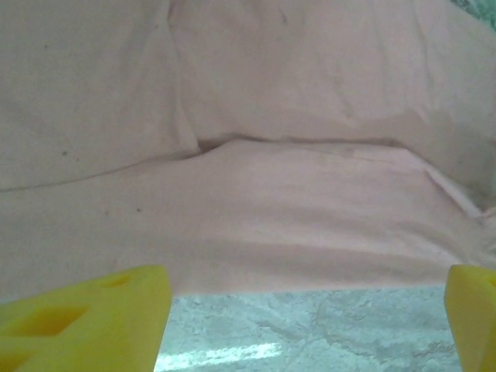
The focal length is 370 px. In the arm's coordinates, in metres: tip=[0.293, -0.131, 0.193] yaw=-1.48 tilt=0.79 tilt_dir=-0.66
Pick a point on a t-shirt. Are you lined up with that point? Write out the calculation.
T-shirt: pixel (278, 203)
Spot straight below the gripper: (153, 224)
Offset right in the picture ≈ 0.091 m
Offset up in the picture ≈ 0.011 m
Picture right, in the arm's axes = (cos(yaw), sin(yaw)) = (cos(-1.48), sin(-1.48)) = (0.091, -0.996)
Picture up, in the arm's axes = (-sin(yaw), cos(yaw)) = (0.996, 0.091)
Move = offset right × picture right + offset up × picture up = 0.091 × (0.091, -0.996) + 0.011 × (0.996, 0.091) = (0.019, -0.090) m
Target = tip + move = (0.293, -0.131) + (0.019, -0.090) = (0.312, -0.221) m
Distance to move = √(0.019² + (-0.090)²) = 0.092 m
Lined up (within 0.02 m)? 0.092 ≥ 0.02, so no
